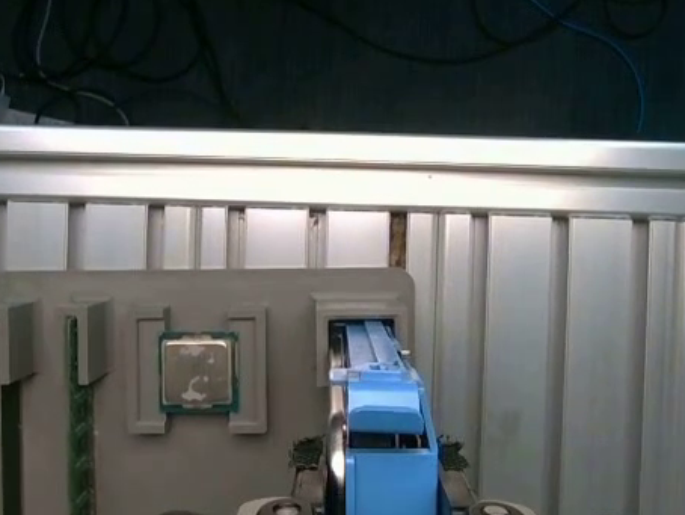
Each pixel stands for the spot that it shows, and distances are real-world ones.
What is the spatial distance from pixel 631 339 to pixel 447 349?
91mm

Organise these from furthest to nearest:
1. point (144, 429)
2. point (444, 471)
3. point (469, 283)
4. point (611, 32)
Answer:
point (611, 32) → point (469, 283) → point (144, 429) → point (444, 471)

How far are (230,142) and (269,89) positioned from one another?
86.1 centimetres

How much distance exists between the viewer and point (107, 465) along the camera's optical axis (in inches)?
11.27

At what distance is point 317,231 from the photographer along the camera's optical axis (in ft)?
0.968

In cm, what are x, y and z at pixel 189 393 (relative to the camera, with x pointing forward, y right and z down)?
(27.5, -7.1, 6.3)

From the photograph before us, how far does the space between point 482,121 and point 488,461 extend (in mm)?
914

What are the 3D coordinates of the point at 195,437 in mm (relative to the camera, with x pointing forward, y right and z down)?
(286, -71, 86)

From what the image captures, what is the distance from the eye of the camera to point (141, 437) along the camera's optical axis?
0.938 ft

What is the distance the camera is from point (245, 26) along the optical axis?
1099 millimetres

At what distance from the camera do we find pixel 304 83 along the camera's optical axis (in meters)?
1.107

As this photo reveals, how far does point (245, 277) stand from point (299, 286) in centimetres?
2.6

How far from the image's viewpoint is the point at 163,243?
29.1cm

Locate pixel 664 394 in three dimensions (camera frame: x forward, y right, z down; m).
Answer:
(0.301, 0.159, 0.068)

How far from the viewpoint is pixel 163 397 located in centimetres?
27.6

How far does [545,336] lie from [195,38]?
995 millimetres

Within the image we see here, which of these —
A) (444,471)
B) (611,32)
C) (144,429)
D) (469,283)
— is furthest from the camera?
(611,32)

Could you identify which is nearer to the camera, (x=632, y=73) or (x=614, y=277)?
(x=614, y=277)

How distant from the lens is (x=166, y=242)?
290 millimetres

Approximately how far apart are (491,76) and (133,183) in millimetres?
957

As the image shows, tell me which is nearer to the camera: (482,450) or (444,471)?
(444,471)

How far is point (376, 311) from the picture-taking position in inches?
10.44

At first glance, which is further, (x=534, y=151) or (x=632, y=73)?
(x=632, y=73)
